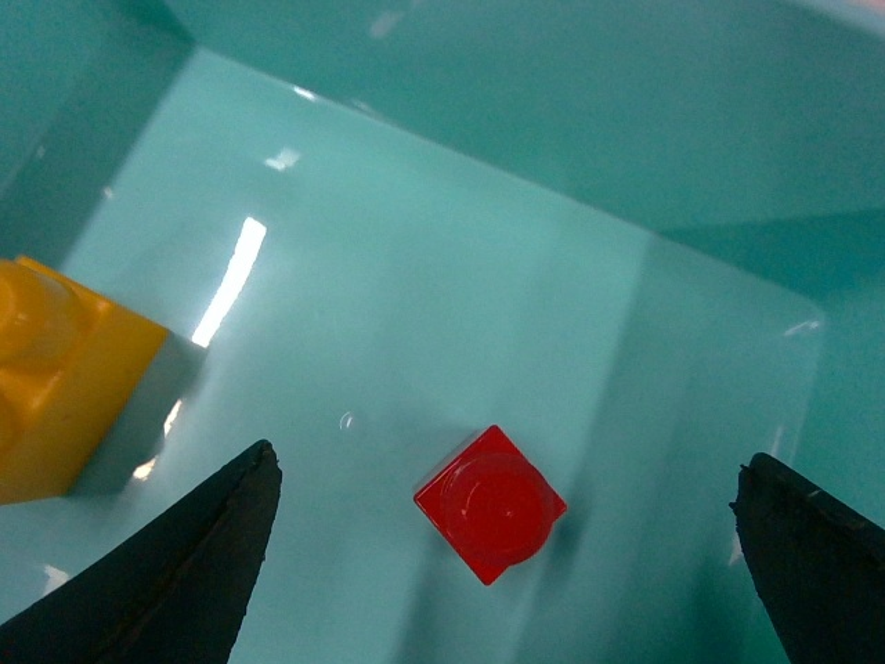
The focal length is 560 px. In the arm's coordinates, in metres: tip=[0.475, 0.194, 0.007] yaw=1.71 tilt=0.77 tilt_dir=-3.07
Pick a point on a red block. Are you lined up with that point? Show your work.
Red block: at (490, 504)
Where the gripper would land, going straight down: (479, 473)
Gap right in the image ≈ 0.003 m
Gap up in the image ≈ -0.006 m
Image right, in the arm's axes = (cos(yaw), sin(yaw)) = (cos(1.71), sin(1.71)) = (-0.139, 0.990)
Image up, in the arm's axes = (-sin(yaw), cos(yaw)) = (-0.990, -0.139)
Move = gap right × image right + gap up × image up = 0.003 × (-0.139, 0.990) + (-0.006) × (-0.990, -0.139) = (0.006, 0.004) m
Target = tip + move = (0.475, 0.194) + (0.006, 0.004) = (0.481, 0.198) m
Distance to move = √(0.006² + 0.004²) = 0.007 m
Lined up (within 0.02 m)? 0.007 < 0.02, so yes
